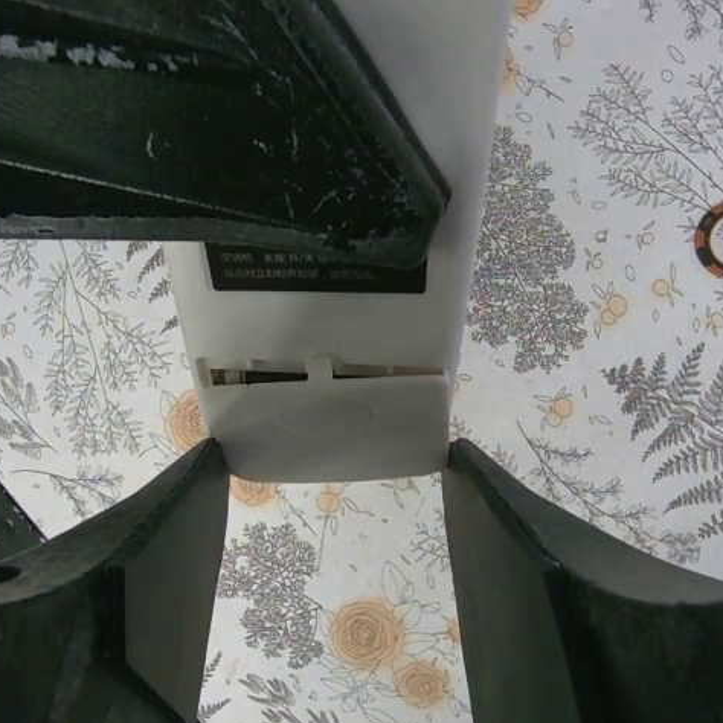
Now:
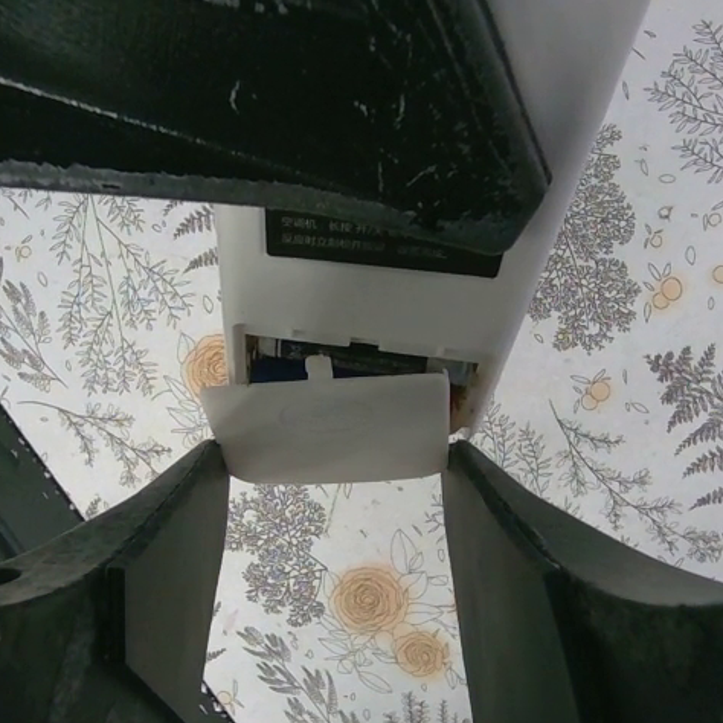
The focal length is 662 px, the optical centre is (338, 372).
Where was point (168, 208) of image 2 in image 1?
[141, 275]
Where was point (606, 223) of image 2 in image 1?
[548, 251]
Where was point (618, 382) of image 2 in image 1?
[579, 397]
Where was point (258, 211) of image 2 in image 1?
[197, 249]
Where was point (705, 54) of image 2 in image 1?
[617, 92]
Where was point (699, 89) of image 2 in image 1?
[616, 123]
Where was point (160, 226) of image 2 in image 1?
[136, 292]
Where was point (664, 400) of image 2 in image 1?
[624, 410]
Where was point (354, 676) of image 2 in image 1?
[359, 714]
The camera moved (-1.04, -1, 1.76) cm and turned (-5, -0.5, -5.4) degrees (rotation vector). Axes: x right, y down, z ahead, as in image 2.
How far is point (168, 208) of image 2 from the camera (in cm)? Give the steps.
Same point in image 1: (141, 275)
Lens distortion: small
With the camera's turn undone = (141, 275) rotated by (5, 0.5, 5.4) degrees = (157, 197)
Disparity in x = 157 - 168 = -11 px
Pixels from centre = 157 - 338 = -181 px
Depth = (focal length × move right - pixels from centre × move ahead) / disparity = (662 × (-1.04) - (-181) × 1.76) / (-11) = (-688.48 - (-318.56)) / (-11) = -369.92 / (-11) = 33.6 cm
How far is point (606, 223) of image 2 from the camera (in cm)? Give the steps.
Same point in image 1: (548, 251)
Lens distortion: small
With the camera's turn undone = (548, 251) rotated by (5, 0.5, 5.4) degrees = (572, 211)
Disparity in x = 572 - 606 = -34 px
Pixels from centre = 572 - 338 = 234 px
Depth = (focal length × move right - pixels from centre × move ahead) / disparity = (662 × (-1.04) - 234 × 1.76) / (-34) = (-688.48 - 411.84) / (-34) = -1100.32 / (-34) = 32.4 cm
